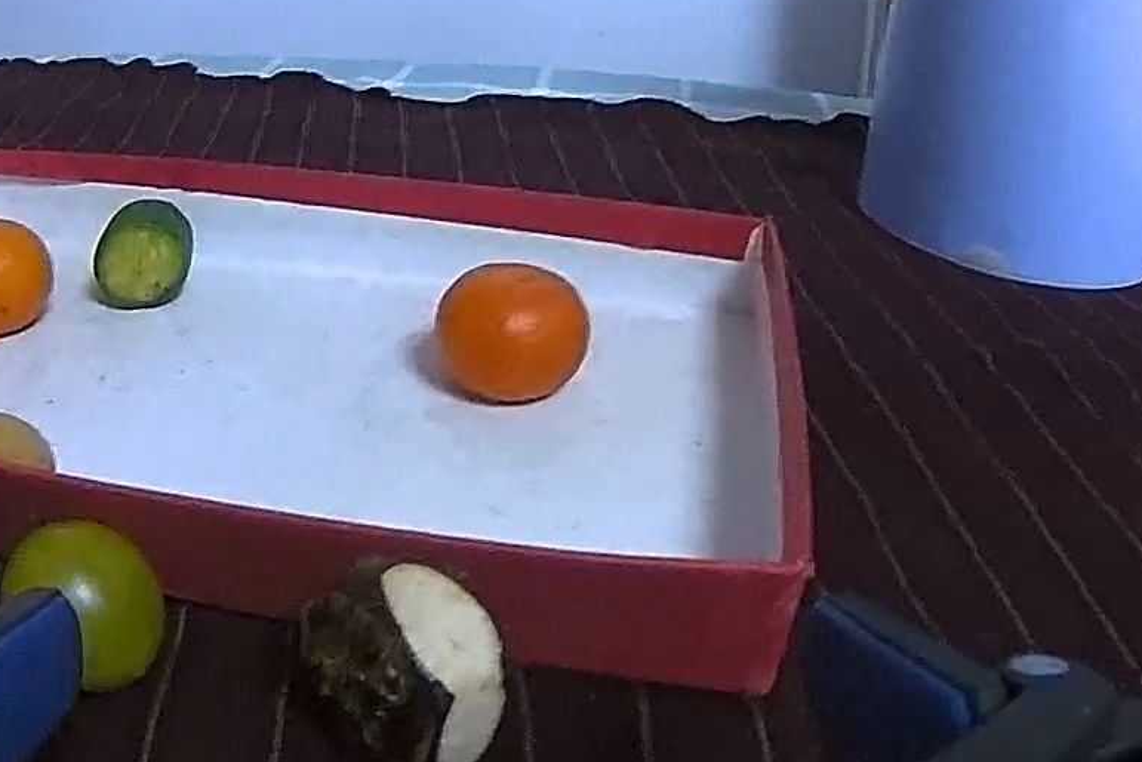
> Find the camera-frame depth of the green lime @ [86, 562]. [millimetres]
Its depth is about 196mm.
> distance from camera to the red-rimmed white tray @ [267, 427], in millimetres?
Depth: 289mm.
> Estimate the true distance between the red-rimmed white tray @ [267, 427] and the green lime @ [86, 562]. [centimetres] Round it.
About 10cm, straight-line.
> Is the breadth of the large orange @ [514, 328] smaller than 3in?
Yes.
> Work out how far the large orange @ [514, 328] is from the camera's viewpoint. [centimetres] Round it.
I'd say 29cm.
